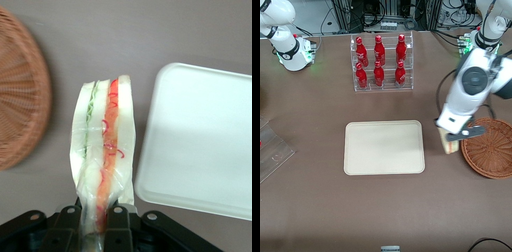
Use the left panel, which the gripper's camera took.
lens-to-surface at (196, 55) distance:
36 centimeters.
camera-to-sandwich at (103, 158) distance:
14 centimeters.
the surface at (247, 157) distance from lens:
39 centimeters.
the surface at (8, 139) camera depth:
37 centimeters.
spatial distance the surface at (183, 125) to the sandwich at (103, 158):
27 centimeters.
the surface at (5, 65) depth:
35 centimeters.
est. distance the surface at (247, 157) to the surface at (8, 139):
45 centimeters.
